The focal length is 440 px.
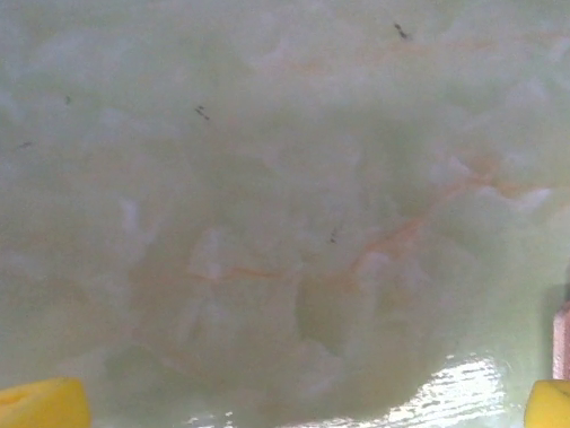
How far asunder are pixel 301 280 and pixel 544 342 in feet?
0.23

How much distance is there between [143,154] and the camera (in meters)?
0.10

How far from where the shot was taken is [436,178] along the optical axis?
0.369ft

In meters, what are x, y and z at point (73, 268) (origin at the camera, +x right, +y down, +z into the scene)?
(-0.048, 0.012, 0.101)

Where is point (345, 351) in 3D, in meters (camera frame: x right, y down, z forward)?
(0.015, 0.035, 0.110)

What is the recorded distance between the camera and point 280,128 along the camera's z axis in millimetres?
107

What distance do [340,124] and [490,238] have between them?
0.05 meters

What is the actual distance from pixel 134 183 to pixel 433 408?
0.10m

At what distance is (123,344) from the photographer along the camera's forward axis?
103 mm

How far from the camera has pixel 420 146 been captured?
11.2cm

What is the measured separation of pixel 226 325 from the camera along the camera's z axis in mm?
106

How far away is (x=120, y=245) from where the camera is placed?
0.336 feet

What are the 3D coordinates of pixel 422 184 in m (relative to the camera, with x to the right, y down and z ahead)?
(0.035, -0.007, 0.112)

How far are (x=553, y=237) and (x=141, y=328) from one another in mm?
110

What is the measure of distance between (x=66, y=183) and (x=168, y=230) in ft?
0.08

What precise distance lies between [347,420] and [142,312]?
58 millimetres

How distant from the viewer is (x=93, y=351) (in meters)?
0.10

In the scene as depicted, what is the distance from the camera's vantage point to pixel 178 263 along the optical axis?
0.342 feet
